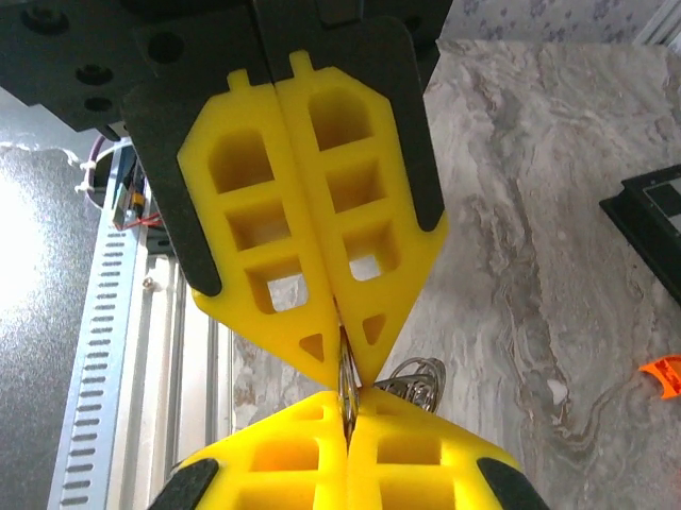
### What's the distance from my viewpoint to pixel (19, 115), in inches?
18.3 inches

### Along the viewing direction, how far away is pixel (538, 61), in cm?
62.9 centimetres

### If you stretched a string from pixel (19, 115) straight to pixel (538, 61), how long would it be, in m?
0.699 metres

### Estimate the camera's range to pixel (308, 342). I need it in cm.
8.3 centimetres

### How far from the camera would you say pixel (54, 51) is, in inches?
3.0 inches

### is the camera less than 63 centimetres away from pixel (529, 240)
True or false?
True

